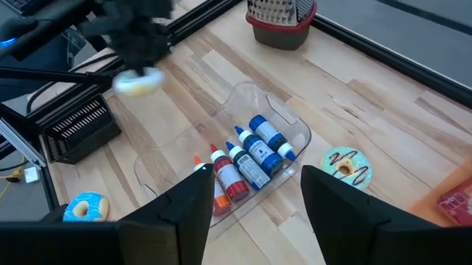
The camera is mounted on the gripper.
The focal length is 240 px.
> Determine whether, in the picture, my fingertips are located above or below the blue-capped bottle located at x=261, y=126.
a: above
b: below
b
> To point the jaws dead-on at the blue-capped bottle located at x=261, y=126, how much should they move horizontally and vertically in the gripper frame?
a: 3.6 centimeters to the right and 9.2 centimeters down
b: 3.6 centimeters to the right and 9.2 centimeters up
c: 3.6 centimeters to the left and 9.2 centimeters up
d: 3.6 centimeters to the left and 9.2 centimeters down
a
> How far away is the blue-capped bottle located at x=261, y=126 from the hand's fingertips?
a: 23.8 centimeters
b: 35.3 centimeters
b
